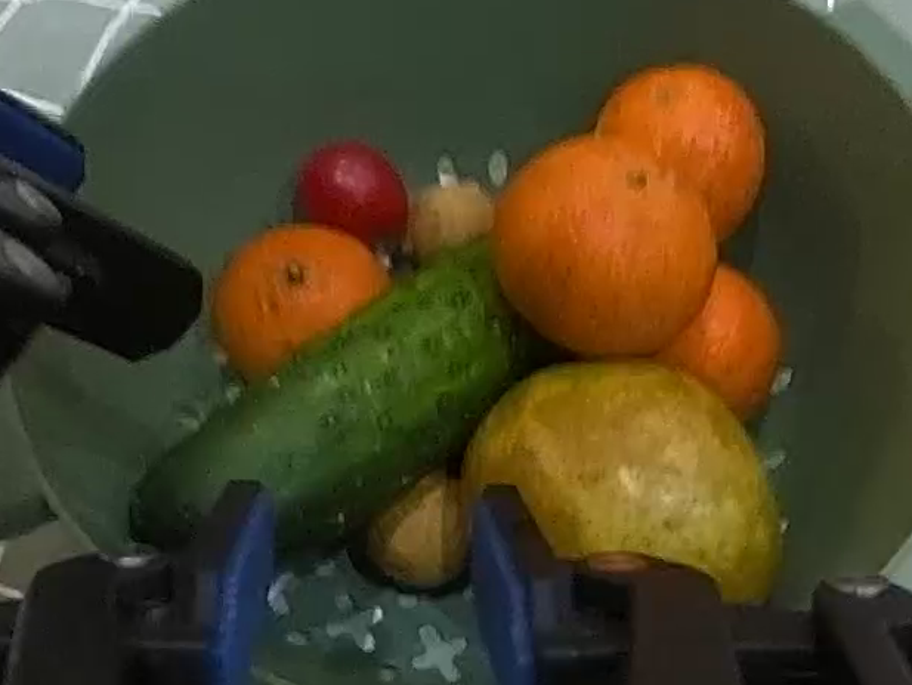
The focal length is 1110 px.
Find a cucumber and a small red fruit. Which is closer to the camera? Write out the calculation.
Cucumber: at (395, 386), depth: about 21.7 cm
Small red fruit: at (346, 187), depth: about 28.2 cm
Compare the depths: 21.7 < 28.2
Answer: cucumber
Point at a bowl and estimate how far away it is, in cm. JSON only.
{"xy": [461, 46], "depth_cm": 28.7}
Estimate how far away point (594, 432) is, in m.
0.20
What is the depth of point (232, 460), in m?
0.20
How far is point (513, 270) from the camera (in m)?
0.23
